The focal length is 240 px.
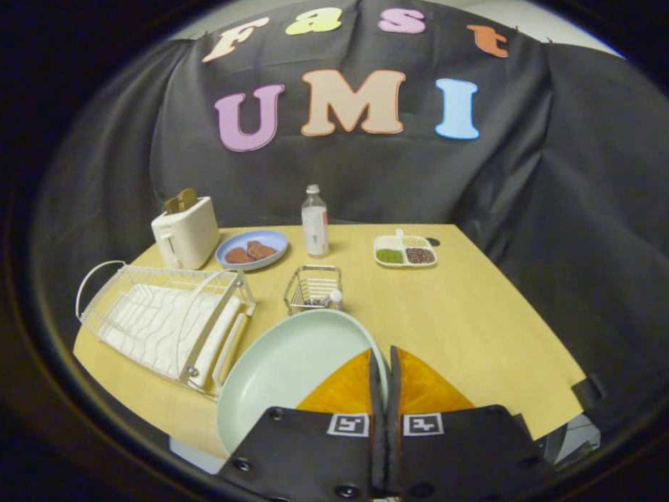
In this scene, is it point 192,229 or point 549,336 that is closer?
point 549,336

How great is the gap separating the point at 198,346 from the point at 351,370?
0.890 feet

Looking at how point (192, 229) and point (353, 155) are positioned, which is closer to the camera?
point (192, 229)

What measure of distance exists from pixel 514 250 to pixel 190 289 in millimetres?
1184

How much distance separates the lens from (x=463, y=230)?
0.839 metres

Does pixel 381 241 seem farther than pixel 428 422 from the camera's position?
Yes

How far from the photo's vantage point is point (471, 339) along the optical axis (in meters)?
0.350

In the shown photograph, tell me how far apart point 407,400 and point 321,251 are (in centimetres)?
54.0

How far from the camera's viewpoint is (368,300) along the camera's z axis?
1.548 feet

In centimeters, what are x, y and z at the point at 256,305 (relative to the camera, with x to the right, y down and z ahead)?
(-17.2, 12.8, 47.3)

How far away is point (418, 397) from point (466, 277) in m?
0.531

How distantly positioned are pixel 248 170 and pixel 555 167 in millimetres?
1199

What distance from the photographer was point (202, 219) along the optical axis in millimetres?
613

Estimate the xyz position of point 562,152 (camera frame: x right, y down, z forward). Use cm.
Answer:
(81.3, -45.8, 48.4)

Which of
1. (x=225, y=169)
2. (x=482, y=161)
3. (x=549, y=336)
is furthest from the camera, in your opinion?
(x=225, y=169)

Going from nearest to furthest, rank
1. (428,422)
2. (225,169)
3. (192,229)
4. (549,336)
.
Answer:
(428,422)
(549,336)
(192,229)
(225,169)

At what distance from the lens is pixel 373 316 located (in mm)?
429

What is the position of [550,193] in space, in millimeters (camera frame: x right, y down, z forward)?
(798, -275, 589)

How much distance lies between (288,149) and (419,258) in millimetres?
641

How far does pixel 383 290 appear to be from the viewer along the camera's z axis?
497mm

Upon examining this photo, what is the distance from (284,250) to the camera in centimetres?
62.6

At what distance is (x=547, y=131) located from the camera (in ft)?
1.718

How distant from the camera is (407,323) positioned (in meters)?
0.405
